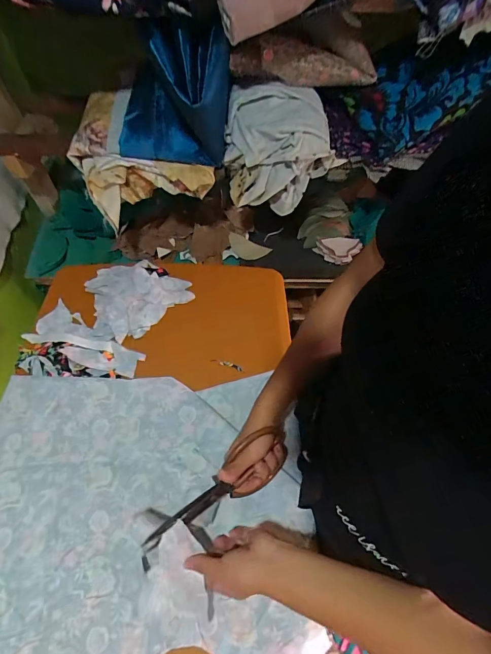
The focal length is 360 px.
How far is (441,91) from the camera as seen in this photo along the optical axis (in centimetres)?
59.5

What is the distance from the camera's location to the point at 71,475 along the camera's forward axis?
0.529 m

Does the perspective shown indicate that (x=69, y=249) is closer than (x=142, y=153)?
No

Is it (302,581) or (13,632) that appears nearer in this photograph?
(302,581)

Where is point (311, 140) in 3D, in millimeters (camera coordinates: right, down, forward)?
(111, -314, 602)

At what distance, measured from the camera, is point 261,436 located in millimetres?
438

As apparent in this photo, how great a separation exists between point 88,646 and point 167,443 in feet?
0.823

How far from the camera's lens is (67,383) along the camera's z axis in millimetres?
583

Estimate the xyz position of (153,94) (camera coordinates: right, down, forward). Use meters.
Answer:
(-0.164, -0.416, 0.641)

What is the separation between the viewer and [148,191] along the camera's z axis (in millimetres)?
699

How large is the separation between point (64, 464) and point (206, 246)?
56.3cm

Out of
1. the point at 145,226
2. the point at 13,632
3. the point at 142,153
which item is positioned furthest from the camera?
the point at 145,226

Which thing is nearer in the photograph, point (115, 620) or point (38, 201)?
point (115, 620)

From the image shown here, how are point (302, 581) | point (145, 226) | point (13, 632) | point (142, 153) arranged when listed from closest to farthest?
point (302, 581), point (13, 632), point (142, 153), point (145, 226)

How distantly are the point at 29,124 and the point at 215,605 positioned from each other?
973mm

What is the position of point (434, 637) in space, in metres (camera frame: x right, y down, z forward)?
(0.158, 0.258, 0.298)

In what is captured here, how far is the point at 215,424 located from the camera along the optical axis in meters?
0.556

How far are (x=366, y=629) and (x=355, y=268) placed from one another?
1.158 feet

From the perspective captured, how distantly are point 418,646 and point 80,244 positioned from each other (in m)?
0.959

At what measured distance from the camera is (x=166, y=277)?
72.8 centimetres

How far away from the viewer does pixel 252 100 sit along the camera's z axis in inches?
24.33

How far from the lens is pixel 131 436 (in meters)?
0.548

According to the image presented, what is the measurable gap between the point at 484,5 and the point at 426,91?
138 millimetres
